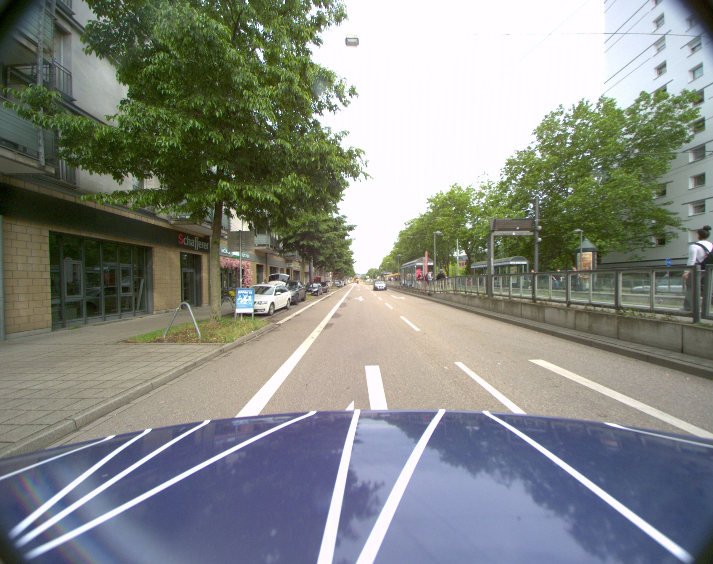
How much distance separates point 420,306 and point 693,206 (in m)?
34.5

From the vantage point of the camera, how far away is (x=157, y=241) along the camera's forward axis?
36.3 feet

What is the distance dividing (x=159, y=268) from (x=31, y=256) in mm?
4437

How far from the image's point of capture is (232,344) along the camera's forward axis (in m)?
6.50

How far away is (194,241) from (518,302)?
1534 centimetres

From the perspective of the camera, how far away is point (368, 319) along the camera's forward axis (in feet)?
35.2

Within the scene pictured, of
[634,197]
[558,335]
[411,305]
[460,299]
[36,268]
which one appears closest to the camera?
[558,335]

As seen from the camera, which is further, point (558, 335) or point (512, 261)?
point (512, 261)

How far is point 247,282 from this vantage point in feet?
66.6

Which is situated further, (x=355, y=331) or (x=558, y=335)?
(x=355, y=331)

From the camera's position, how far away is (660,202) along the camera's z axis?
93.4ft

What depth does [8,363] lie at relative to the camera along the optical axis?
199 inches

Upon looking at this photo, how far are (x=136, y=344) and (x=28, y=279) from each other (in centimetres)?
370

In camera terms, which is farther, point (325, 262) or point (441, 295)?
point (325, 262)

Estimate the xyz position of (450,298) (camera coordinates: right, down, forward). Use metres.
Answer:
(5.32, 0.77, 14.32)

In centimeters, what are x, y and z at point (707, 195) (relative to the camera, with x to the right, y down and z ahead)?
(3440, -871, 2463)

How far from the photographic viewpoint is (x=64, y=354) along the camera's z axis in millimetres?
5673

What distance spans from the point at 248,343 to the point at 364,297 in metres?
17.3

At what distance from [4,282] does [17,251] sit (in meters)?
0.86

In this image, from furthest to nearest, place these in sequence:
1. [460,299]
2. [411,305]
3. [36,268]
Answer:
[411,305], [460,299], [36,268]

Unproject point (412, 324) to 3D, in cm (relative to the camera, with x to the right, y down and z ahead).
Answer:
(202, 146, 922)

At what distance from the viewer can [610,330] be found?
5.22 meters

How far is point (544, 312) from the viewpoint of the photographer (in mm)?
7084
